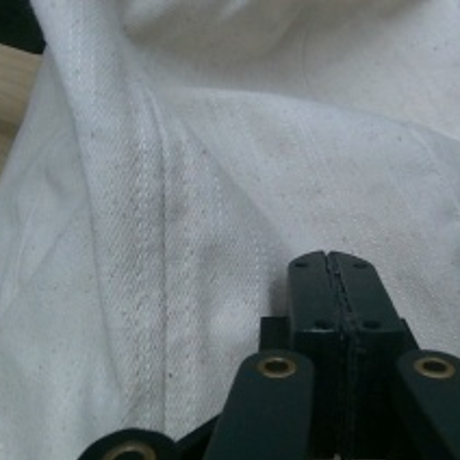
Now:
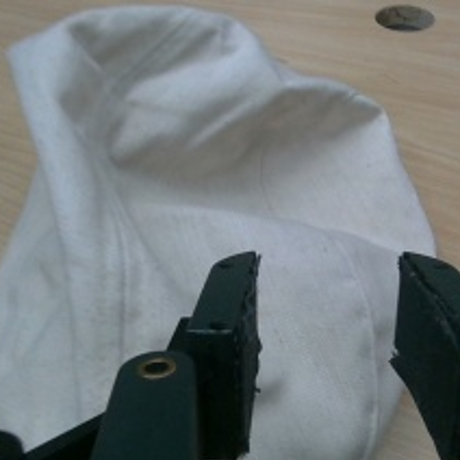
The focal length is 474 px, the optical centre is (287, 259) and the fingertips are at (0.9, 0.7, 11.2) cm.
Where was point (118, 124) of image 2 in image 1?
out of view
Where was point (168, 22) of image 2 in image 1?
out of view
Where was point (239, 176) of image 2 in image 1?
[278, 65]
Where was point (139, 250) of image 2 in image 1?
[179, 126]
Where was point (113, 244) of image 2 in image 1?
[146, 113]
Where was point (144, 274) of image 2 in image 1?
[188, 157]
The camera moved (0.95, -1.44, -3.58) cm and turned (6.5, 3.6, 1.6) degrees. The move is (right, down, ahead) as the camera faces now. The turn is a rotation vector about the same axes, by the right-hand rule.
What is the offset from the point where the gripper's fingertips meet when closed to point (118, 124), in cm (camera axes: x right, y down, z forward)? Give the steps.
Match in image 1: out of view, so can't triangulate
Depth: about 18.3 cm
Right of the camera = (x - centre x) * depth / focal length = (118 - 287) * 18.3 / 474 = -6.5 cm
Down from the camera = (y - centre y) * depth / focal length = (124 - 259) * 18.3 / 474 = -5.2 cm
From the fingertips = (right, down, depth) - fingertips = (-6.5, -5.2, 18.3) - (0.9, 0.7, 11.2) = (-7.4, -5.9, 7.1) cm
If I closed now, would that point be between the fingertips? no
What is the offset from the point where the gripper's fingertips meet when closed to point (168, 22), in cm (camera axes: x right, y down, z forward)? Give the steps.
Match in image 1: out of view, so can't triangulate
Depth: about 19.0 cm
Right of the camera = (x - centre x) * depth / focal length = (168 - 287) * 19.0 / 474 = -4.8 cm
Down from the camera = (y - centre y) * depth / focal length = (22 - 259) * 19.0 / 474 = -9.5 cm
From the fingertips = (right, down, depth) - fingertips = (-4.8, -9.5, 19.0) - (0.9, 0.7, 11.2) = (-5.7, -10.2, 7.8) cm
If I closed now, would that point be between the fingertips? no
